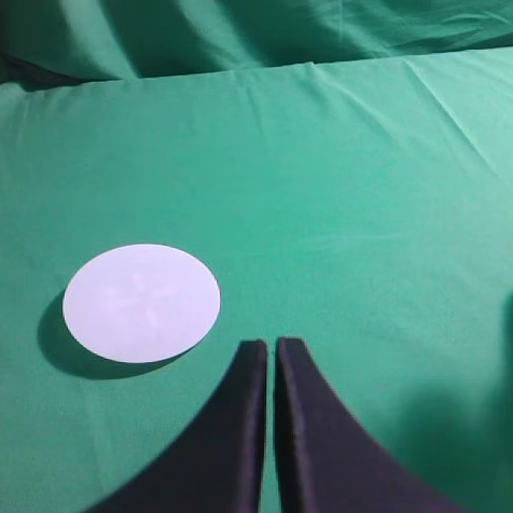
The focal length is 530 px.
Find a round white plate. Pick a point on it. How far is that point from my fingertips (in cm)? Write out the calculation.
Where the fingertips would meet: at (274, 380), depth ≈ 12.0 cm
Round white plate: at (142, 302), depth ≈ 41.0 cm
Forward = object depth − fingertip depth = 41.0 − 12.0 = 29.0 cm
Right of the fingertips ≈ -9.6 cm
Down from the fingertips ≈ 1.6 cm
Total distance = √(forward² + right² + down²) = √(29.0² + (-9.6)² + 1.6²) = 30.6 cm
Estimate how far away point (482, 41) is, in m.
0.766
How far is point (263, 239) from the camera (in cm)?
47.1
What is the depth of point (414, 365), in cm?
37.2
